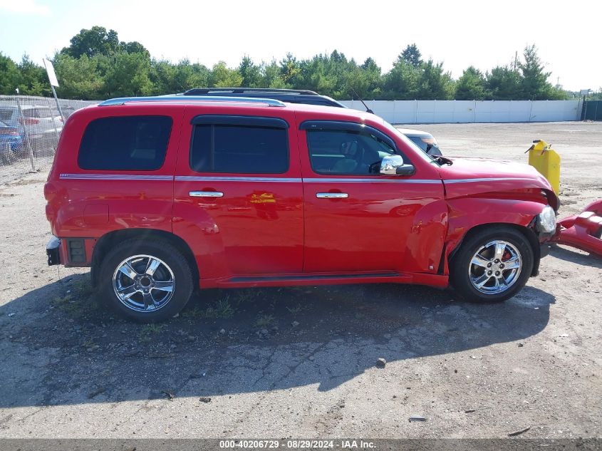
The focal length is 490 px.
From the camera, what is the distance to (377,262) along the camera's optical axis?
4805 millimetres

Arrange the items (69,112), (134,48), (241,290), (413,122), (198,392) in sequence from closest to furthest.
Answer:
(198,392)
(241,290)
(69,112)
(413,122)
(134,48)

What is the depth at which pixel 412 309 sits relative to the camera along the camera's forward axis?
4996 millimetres

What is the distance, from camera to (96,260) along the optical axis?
15.0 feet

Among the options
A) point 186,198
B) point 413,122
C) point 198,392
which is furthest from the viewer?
point 413,122

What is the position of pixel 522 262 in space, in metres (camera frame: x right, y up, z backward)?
(2.27, -0.38, -5.00)

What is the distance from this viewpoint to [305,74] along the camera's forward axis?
54094mm

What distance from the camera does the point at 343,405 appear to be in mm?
3457

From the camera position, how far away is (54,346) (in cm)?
427

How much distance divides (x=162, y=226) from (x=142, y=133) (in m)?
0.90

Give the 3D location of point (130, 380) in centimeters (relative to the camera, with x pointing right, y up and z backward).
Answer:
(-131, -120, -376)

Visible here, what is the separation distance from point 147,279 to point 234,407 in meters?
1.74

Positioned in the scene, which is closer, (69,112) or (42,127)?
(42,127)

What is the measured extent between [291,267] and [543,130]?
122ft

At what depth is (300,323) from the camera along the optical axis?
4711 mm

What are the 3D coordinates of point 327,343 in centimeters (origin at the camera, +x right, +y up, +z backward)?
(23, -104, -432)

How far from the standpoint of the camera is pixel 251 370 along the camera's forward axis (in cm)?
389

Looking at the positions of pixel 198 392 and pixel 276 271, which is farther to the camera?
pixel 276 271

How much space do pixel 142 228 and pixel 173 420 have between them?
183 cm

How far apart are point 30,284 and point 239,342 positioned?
302cm

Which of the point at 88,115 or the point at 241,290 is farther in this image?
the point at 241,290

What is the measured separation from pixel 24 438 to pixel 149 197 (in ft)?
6.90

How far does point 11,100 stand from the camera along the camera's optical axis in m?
13.6
